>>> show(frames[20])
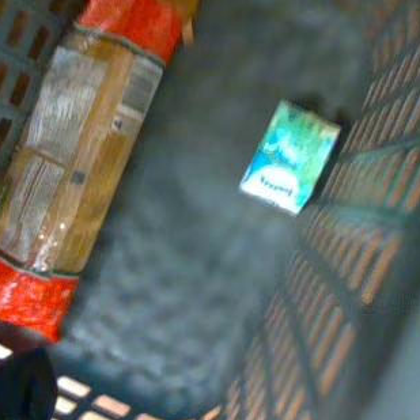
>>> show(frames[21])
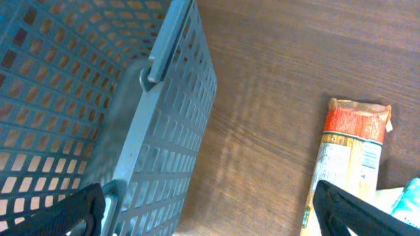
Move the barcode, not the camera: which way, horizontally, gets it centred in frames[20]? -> right
